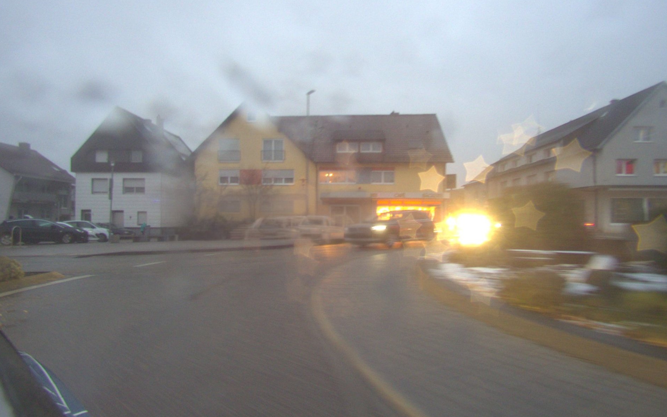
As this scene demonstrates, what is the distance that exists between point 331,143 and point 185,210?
62.2ft

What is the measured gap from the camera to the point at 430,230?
16795 mm

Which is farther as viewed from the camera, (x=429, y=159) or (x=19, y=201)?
(x=19, y=201)

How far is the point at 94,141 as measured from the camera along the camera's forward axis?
34.4m

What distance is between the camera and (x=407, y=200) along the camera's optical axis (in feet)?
104

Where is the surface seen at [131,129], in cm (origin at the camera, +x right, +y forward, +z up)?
(-1988, 3433, 756)

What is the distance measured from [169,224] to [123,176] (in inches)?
246

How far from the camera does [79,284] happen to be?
745 centimetres

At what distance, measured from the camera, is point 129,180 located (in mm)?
34636

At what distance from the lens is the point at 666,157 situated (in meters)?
29.9

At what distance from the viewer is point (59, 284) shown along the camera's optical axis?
7.50 meters

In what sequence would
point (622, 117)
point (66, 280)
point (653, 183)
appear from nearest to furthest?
point (66, 280) → point (653, 183) → point (622, 117)

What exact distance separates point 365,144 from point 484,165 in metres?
25.4

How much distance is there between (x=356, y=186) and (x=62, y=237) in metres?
21.7

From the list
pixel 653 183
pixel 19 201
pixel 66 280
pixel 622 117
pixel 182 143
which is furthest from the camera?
pixel 182 143

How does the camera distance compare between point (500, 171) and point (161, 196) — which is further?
point (500, 171)

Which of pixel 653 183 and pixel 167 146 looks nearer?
pixel 653 183

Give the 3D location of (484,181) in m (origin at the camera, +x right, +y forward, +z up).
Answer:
(22.67, 52.77, 3.87)

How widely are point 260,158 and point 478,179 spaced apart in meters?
33.2

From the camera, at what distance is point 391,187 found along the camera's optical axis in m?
31.8

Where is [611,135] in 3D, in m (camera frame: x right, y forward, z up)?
(23.49, 29.89, 5.98)

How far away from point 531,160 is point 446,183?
17929mm

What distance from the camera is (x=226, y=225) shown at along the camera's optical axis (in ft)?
110
